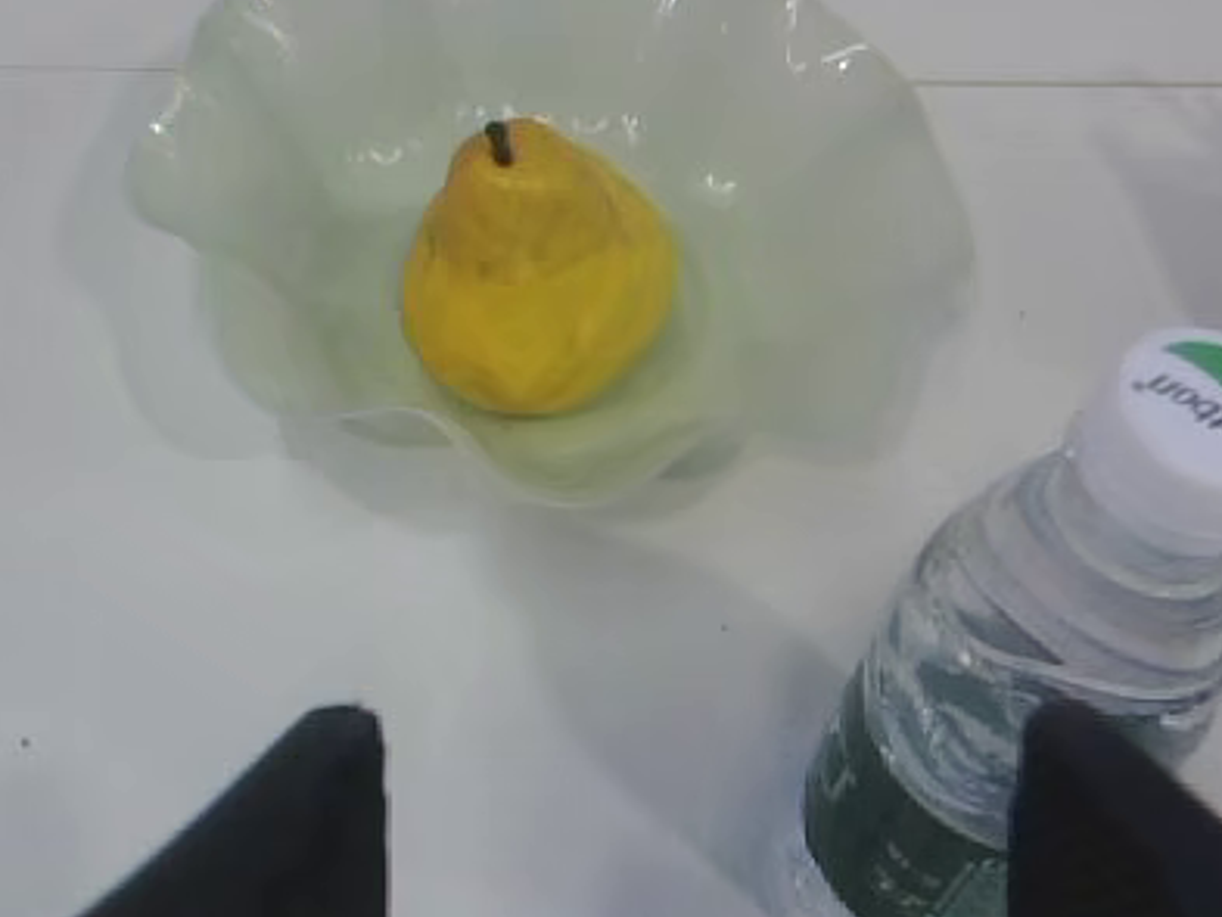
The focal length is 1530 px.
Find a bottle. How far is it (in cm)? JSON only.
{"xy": [1083, 582], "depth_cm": 24.0}
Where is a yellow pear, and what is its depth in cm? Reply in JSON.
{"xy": [542, 259], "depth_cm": 37.0}
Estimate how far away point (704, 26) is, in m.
0.466
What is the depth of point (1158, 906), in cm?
8.9
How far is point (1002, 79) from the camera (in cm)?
54.4
